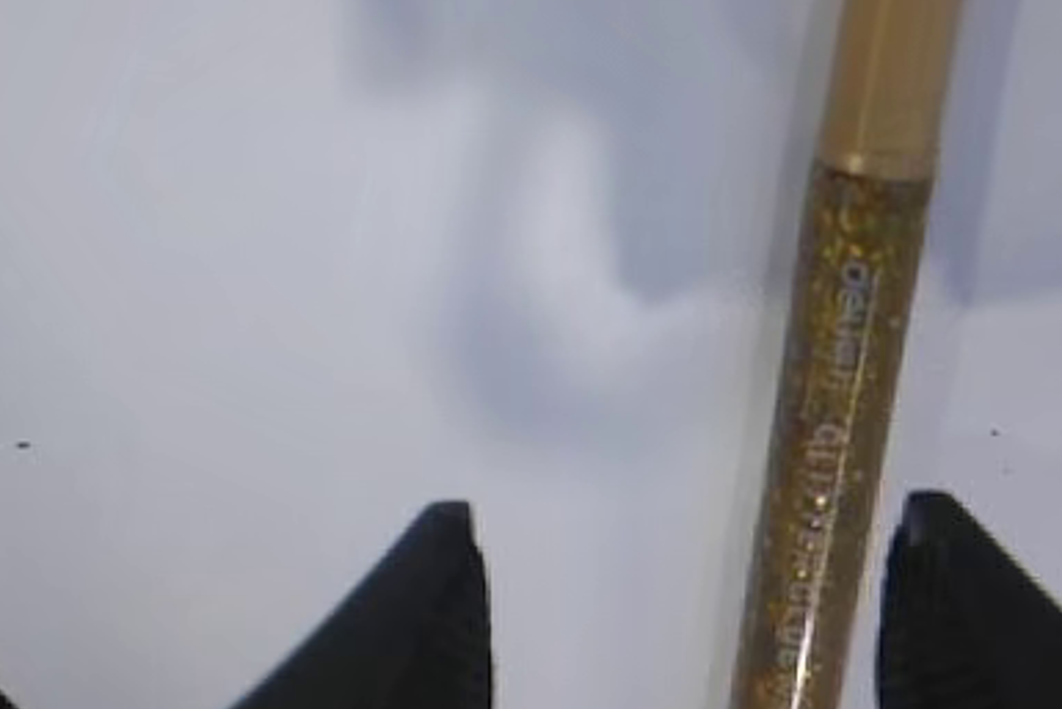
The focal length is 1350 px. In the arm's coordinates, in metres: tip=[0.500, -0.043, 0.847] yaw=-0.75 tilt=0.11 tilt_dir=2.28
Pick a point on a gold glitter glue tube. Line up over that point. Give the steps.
Gold glitter glue tube: pixel (873, 166)
Spot straight below the gripper: (716, 280)
Error right in the picture ≈ 0.018 m
Error up in the picture ≈ 0.019 m
Picture right, in the arm's axes = (cos(yaw), sin(yaw)) = (cos(-0.75), sin(-0.75)) = (0.732, -0.682)
Picture up, in the arm's axes = (-sin(yaw), cos(yaw)) = (0.682, 0.732)
Move = error right × picture right + error up × picture up = 0.018 × (0.732, -0.682) + 0.019 × (0.682, 0.732) = (0.026, 0.002) m
Goal = tip + move = (0.500, -0.043) + (0.026, 0.002) = (0.526, -0.041) m
Length of the move = √(0.026² + 0.002²) = 0.026 m
Lined up before moving (within 0.02 m)? 0.026 ≥ 0.02, so no
